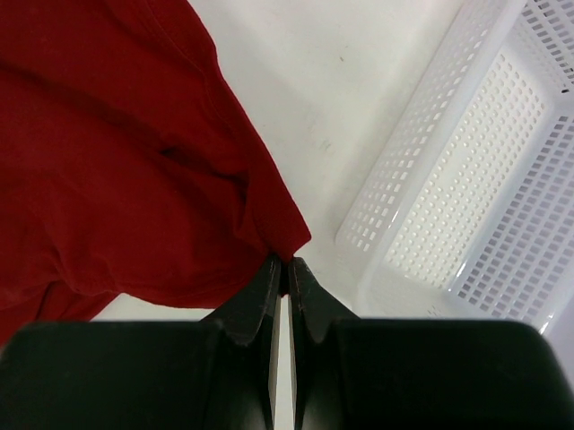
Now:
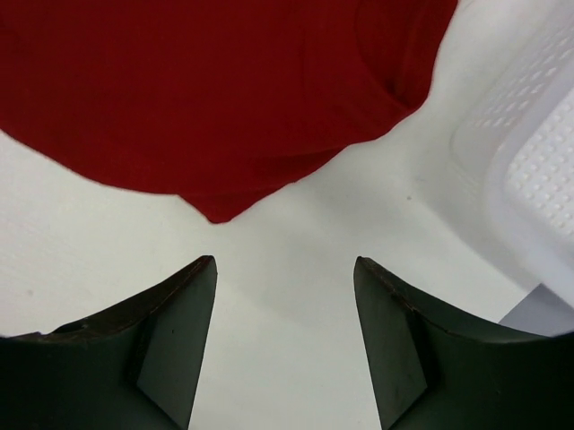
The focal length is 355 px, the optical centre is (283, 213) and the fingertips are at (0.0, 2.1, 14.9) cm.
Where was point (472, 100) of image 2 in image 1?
[343, 209]
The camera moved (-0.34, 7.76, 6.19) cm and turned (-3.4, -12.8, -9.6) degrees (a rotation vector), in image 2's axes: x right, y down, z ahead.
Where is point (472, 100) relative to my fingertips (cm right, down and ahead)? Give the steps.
Same point in image 1: (343, 209)
Lens distortion: small
With the camera's turn undone = (343, 209) rotated by (3.4, 12.8, 9.6) degrees = (431, 205)
Parallax in y = 205 − 100 = 105 px
Pixels from centre = 205 − 213 = -8 px
Depth = (focal length × move down − pixels from centre × move ahead) ÷ parallax = (355 × 7.76 − (-8) × 6.19) ÷ 105 = (2754.8 − (-49.52)) ÷ 105 = 2804.32 ÷ 105 = 26.7 cm
Right of the camera ≈ 14.4 cm
Down from the camera ≈ -8.6 cm
From the fingertips = (right, down, depth) − fingertips = (14.4, -8.6, 26.7) − (0.0, 2.1, 14.9) = (14.4, -10.7, 11.8) cm
If I closed now, would that point be between the fingertips? no
